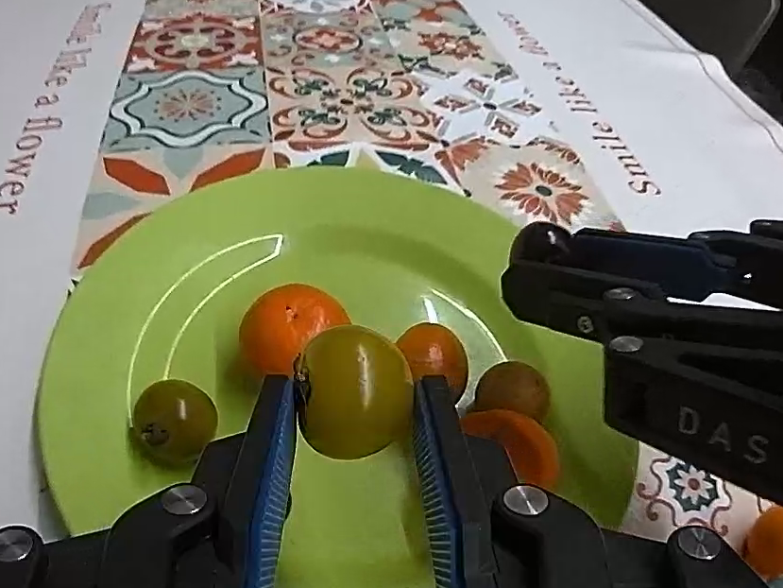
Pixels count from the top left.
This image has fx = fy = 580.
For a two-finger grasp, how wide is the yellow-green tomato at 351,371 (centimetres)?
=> 2.4 centimetres
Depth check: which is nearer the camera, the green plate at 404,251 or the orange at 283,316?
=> the orange
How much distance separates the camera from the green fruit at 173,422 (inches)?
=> 6.6 inches
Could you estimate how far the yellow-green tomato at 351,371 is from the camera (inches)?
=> 4.6 inches
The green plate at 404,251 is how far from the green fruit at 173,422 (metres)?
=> 0.129 metres
